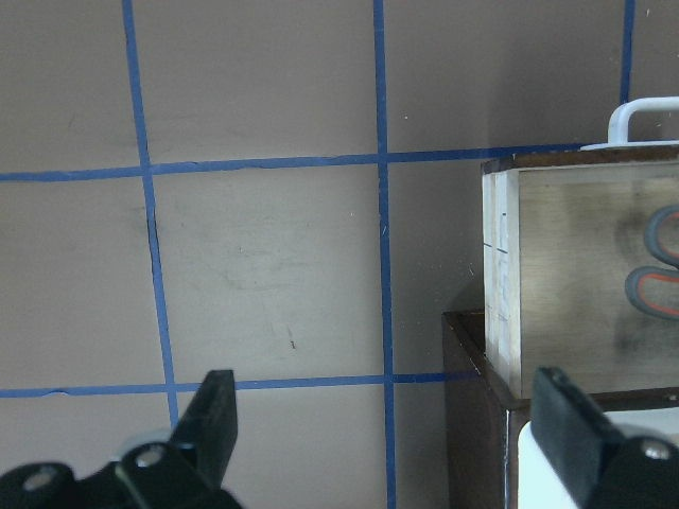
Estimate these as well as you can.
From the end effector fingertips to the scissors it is 0.315 metres.
